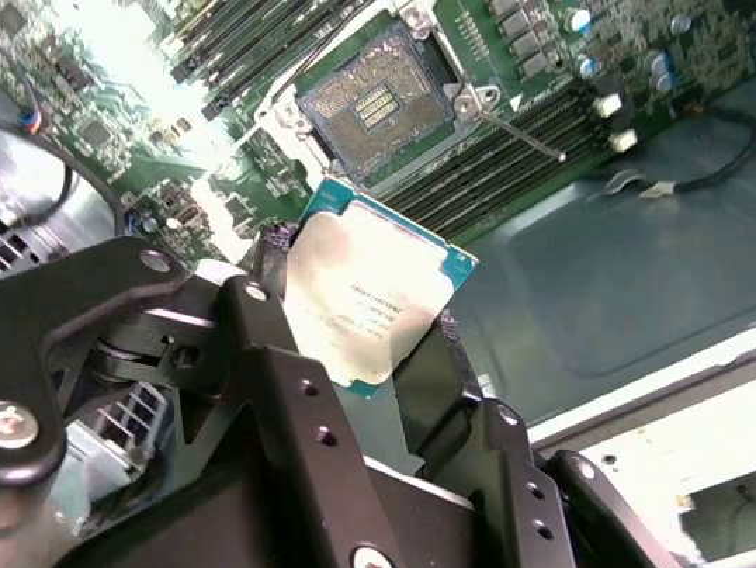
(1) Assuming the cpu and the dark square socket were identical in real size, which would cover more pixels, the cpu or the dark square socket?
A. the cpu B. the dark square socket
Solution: A
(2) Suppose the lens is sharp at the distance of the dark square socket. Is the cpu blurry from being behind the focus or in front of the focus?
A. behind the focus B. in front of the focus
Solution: B
